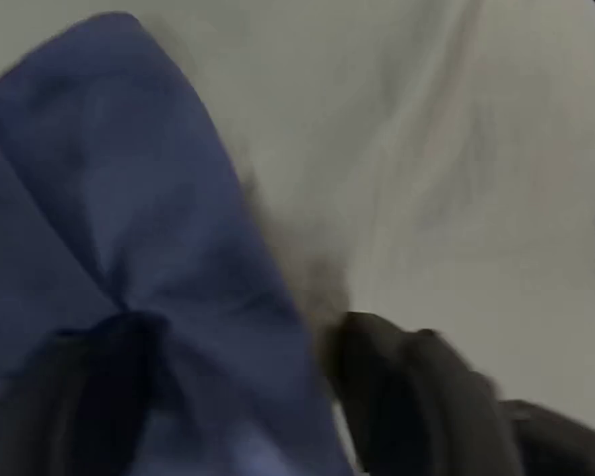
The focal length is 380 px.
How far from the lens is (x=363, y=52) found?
0.413 ft

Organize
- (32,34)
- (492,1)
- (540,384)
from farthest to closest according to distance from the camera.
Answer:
(492,1) > (540,384) > (32,34)

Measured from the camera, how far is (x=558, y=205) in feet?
0.448

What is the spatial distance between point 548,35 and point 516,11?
0.023 metres

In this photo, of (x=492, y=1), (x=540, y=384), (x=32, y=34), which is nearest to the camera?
(x=32, y=34)

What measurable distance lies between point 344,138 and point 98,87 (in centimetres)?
8.2

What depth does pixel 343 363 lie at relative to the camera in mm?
113

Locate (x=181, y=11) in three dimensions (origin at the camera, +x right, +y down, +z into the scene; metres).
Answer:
(-0.039, -0.078, 0.113)

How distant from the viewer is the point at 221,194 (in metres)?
0.107

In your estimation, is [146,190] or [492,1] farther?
[492,1]

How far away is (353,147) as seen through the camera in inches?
4.65

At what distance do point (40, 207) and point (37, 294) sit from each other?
0.090 ft

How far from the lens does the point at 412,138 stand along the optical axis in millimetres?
124

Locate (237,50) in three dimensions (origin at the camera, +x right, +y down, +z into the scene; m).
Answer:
(-0.019, -0.062, 0.115)

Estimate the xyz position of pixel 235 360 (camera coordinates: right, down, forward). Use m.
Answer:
(-0.016, 0.035, 0.103)

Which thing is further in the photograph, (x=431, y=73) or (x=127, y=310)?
(x=431, y=73)

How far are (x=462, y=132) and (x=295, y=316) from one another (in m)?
0.088

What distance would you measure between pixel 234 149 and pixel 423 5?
0.353 ft

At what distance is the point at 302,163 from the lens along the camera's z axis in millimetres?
113

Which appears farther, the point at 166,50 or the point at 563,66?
the point at 563,66

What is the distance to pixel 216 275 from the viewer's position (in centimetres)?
10.5

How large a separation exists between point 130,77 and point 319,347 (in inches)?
4.06

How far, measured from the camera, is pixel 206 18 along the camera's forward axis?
114 mm
